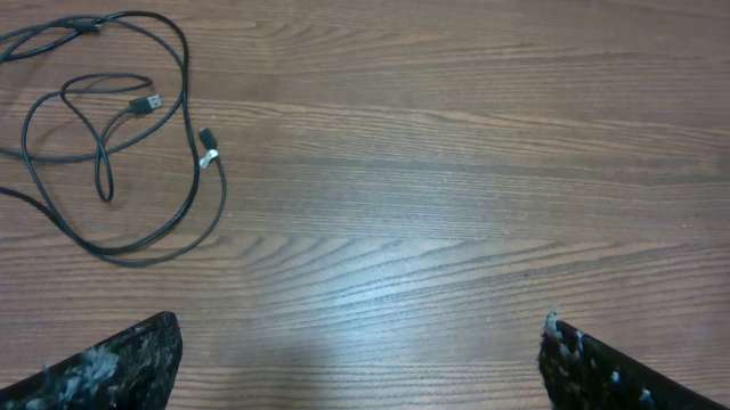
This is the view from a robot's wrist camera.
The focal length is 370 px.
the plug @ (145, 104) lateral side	left
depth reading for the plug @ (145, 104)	39.8 cm
